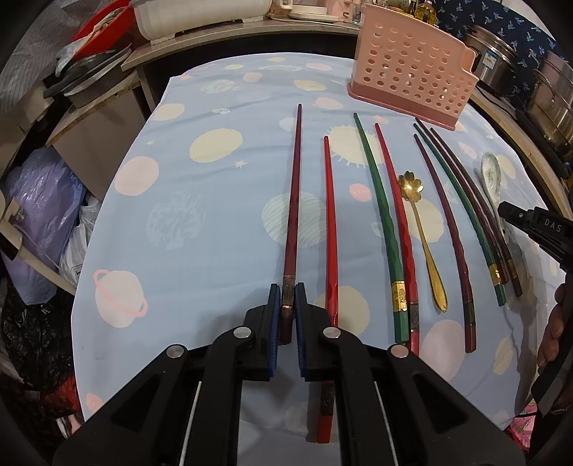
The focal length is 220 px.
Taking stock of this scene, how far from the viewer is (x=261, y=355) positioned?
69mm

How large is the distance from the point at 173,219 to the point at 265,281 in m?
0.084

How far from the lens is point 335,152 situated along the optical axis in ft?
0.624

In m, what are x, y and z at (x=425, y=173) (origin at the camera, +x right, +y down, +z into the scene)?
(0.141, -0.061, 0.187)

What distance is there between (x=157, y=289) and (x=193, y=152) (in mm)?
129

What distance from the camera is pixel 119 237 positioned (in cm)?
13.7

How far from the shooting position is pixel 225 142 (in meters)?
0.193

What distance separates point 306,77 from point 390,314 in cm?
34.0

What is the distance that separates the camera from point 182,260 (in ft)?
0.441

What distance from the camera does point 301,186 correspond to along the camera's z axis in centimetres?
16.8

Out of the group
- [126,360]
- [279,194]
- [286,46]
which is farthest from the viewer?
[286,46]

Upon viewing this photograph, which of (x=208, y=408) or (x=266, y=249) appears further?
(x=266, y=249)

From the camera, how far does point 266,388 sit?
100 mm

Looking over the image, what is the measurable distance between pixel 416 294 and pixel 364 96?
26.9cm

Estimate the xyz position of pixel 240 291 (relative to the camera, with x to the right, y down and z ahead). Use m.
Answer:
(-0.028, 0.035, 0.127)

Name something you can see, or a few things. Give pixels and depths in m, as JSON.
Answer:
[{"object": "dark maroon chopstick", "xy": [292, 200], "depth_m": 0.160}, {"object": "red chopstick", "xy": [330, 229], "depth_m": 0.147}]

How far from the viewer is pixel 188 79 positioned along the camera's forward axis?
286mm

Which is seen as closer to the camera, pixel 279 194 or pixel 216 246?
pixel 216 246
